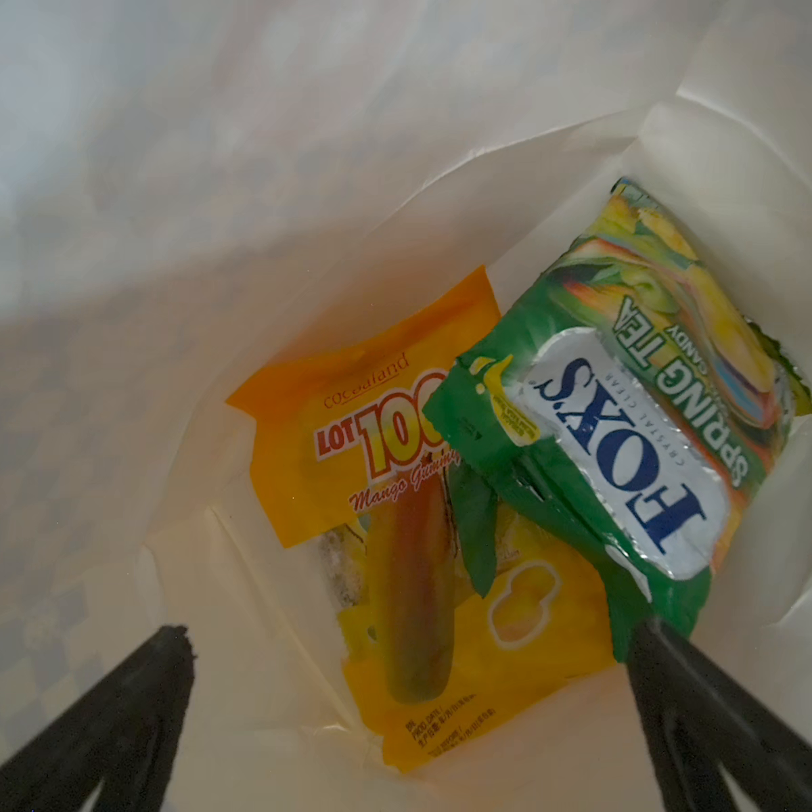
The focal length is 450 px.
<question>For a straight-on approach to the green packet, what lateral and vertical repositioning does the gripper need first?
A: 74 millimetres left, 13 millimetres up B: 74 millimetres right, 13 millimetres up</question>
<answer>B</answer>
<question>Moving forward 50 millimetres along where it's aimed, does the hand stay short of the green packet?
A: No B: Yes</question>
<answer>B</answer>
